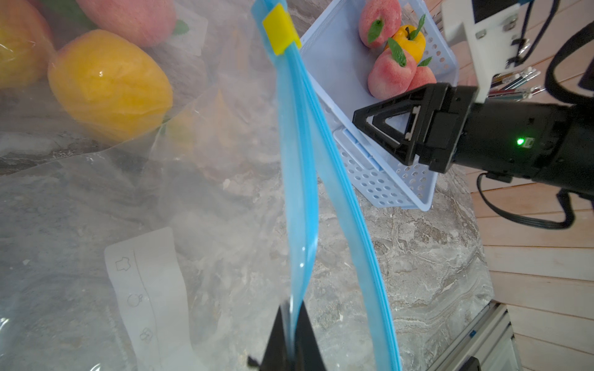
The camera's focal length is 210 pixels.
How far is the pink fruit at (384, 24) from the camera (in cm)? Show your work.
Actual span ≈ 7.0 cm
Edge pixels: (359, 24), (400, 24)
Span in the image = 400 - 359 = 41 px
Distance from the camera = focal length × actual span / span in the image = 210 × 7.0 / 41 = 35.9 cm
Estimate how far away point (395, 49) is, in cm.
32.8
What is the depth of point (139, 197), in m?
0.193
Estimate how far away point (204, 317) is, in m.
0.203
